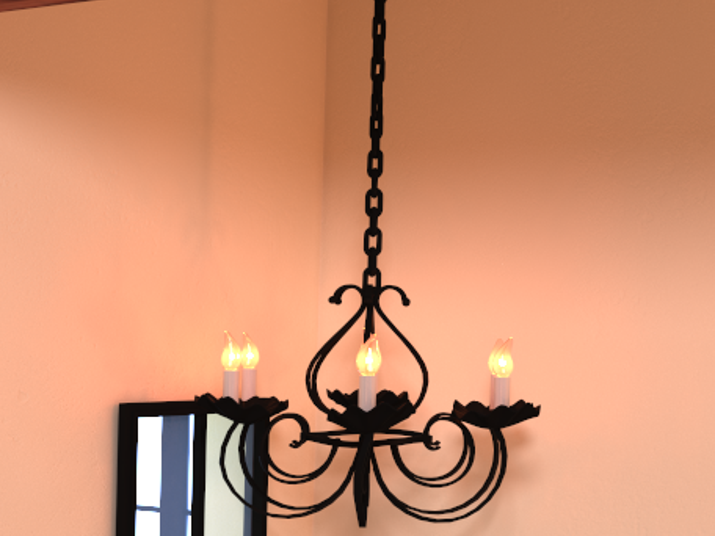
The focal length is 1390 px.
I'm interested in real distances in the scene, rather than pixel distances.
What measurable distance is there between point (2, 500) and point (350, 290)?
0.99 meters

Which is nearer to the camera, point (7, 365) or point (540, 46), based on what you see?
point (7, 365)

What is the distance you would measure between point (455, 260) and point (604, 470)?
0.51 meters

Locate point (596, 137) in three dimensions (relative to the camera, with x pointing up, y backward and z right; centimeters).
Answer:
(24, -264, 45)

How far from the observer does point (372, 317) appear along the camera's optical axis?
2.32 meters

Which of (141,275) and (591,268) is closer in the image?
(141,275)

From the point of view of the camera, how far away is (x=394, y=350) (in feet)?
9.21

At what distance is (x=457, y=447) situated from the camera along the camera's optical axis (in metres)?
2.73

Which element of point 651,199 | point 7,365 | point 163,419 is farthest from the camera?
point 651,199

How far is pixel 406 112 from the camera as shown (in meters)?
2.84

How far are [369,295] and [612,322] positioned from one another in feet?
1.81

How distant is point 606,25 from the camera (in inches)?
104

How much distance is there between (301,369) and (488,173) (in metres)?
0.55

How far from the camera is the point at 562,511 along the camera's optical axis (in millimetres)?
2617

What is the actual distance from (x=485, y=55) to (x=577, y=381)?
67 centimetres

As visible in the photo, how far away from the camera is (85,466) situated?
2.24m

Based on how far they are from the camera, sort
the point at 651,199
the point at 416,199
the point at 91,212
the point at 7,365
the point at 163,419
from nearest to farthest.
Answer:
1. the point at 7,365
2. the point at 91,212
3. the point at 163,419
4. the point at 651,199
5. the point at 416,199

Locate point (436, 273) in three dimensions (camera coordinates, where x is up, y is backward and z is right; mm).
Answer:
(-12, -2773, 158)

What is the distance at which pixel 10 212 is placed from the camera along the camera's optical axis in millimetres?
2101

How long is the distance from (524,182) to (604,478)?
1.93 feet

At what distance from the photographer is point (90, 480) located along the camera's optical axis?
7.39ft

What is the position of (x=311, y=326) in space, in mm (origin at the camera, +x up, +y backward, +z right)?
(-122, -2871, -96)

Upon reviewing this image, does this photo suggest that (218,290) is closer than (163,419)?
No
